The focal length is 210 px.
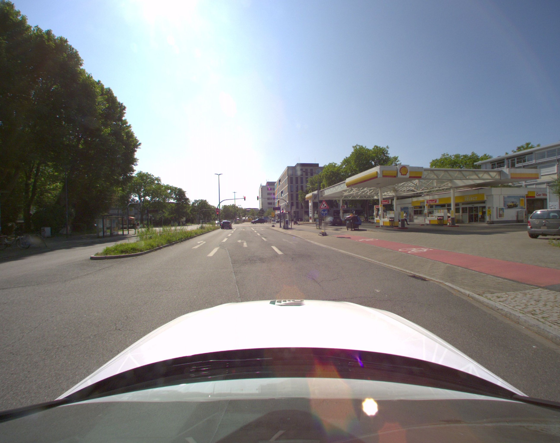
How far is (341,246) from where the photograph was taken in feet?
38.3

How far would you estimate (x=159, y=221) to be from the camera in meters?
79.0

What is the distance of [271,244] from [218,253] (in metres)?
4.16

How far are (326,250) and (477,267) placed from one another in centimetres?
574

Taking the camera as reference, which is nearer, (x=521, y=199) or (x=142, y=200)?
(x=521, y=199)

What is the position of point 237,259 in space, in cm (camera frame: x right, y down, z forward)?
(-183, 153, 819)

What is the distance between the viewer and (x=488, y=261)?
21.4 feet

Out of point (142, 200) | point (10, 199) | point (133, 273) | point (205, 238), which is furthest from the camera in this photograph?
point (142, 200)

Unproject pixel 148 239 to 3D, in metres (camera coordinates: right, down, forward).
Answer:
(-8.09, 1.15, 12.56)

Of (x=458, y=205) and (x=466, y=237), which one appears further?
(x=458, y=205)

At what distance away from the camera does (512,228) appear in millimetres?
18506

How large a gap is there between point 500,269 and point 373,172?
1570 cm

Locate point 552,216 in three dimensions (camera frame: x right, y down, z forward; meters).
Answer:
(15.28, -0.23, 11.93)

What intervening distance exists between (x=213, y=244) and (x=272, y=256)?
245 inches

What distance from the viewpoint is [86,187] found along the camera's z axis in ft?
102

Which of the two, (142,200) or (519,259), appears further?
(142,200)

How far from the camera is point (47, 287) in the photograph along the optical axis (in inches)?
190

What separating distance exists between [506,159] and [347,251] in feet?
169

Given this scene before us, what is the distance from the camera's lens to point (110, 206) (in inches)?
1342

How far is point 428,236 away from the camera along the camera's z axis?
13.0m

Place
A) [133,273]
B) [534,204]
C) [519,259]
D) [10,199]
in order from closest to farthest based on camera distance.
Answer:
[133,273], [519,259], [10,199], [534,204]

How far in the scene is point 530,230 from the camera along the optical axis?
1199 cm

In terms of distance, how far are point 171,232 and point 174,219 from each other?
72052 mm
